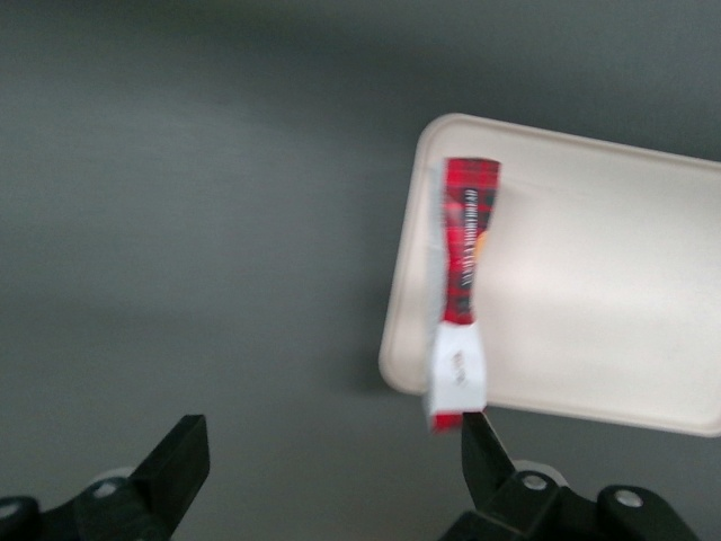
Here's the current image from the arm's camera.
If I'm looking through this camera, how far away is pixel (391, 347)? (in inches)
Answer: 16.9
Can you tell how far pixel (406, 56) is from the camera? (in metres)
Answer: 0.376
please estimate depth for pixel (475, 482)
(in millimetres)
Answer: 128
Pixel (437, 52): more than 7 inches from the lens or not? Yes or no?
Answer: yes
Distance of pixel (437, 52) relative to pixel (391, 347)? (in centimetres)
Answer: 27.1
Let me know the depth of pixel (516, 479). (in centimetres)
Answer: 10.5
